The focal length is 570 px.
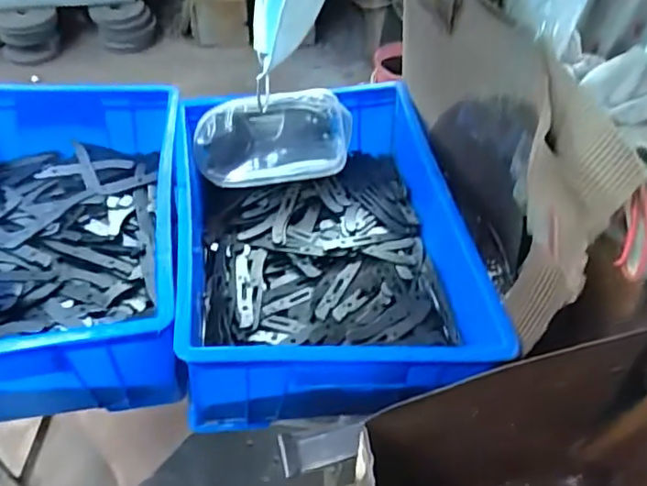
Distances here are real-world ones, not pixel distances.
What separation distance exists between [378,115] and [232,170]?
212 mm

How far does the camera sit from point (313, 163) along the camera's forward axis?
75.4cm

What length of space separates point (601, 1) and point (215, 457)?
1.052 meters

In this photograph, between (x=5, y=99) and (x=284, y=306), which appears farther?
(x=5, y=99)

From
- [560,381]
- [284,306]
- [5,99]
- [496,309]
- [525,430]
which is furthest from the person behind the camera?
[5,99]

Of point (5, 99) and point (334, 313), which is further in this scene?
point (5, 99)

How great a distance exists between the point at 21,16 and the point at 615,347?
2.170 metres

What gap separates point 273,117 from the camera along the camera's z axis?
0.736 metres

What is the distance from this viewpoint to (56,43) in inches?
78.70

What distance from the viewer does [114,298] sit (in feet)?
2.071

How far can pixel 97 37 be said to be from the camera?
2045mm

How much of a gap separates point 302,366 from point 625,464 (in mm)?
283

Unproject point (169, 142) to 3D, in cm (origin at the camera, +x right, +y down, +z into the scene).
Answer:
(-17.8, -11.6, 66.4)

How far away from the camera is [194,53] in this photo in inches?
82.30

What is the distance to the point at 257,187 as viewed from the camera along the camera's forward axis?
74.9 cm

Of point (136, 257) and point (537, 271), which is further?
point (136, 257)

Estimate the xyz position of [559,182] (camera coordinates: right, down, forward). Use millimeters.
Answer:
(179, -46, 434)

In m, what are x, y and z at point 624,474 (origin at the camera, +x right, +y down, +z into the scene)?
(0.258, 0.198, 0.490)

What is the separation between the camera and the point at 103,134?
30.65 inches

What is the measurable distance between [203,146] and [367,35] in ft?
4.857

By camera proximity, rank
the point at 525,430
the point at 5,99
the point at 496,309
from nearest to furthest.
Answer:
the point at 525,430 → the point at 496,309 → the point at 5,99

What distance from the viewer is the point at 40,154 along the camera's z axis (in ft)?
2.523

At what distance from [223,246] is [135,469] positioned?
0.597 meters
